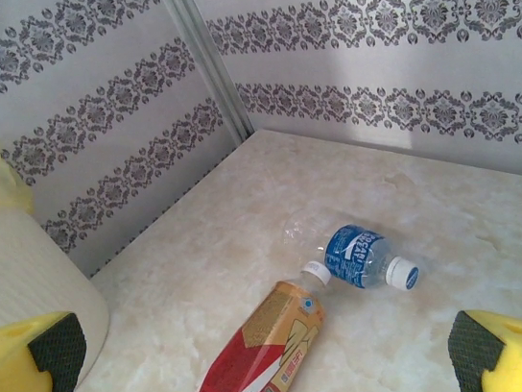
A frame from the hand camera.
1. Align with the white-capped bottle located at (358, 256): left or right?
right
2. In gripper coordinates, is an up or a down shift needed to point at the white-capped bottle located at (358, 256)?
down
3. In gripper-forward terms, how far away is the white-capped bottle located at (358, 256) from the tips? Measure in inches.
10.2 inches
